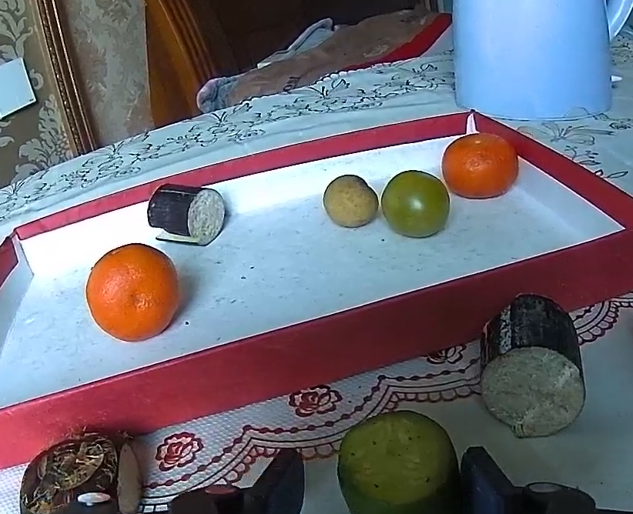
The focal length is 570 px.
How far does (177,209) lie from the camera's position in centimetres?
31.6

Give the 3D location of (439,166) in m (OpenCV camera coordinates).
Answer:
(0.079, -0.060, 0.367)

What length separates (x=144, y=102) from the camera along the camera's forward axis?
1244mm

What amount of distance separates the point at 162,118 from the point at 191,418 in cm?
115.7

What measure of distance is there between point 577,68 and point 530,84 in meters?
0.046

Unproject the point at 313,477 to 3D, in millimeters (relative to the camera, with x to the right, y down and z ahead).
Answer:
(-2, 69, 171)

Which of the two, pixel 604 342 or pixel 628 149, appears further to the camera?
pixel 628 149

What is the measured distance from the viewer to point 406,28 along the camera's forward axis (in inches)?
67.02

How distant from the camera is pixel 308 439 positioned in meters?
0.186

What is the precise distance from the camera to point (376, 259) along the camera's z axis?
27.7 cm

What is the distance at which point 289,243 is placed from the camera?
0.309m

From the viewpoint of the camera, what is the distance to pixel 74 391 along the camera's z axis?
0.579 ft

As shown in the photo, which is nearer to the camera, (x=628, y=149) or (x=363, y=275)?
(x=363, y=275)

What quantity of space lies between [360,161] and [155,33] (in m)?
0.986

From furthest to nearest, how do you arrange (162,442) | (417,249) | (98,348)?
(417,249), (98,348), (162,442)

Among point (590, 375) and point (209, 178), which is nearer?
point (590, 375)

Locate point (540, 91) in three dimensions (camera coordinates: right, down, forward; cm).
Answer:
(18.4, -14.5, 44.7)

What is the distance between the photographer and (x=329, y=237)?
30.8 cm

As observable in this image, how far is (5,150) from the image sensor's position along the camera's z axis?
882 mm

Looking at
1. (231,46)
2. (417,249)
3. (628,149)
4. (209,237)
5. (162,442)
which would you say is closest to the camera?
(162,442)

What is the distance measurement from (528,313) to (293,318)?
0.107 m

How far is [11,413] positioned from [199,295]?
0.404 ft

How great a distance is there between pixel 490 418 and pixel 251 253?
17.0 cm
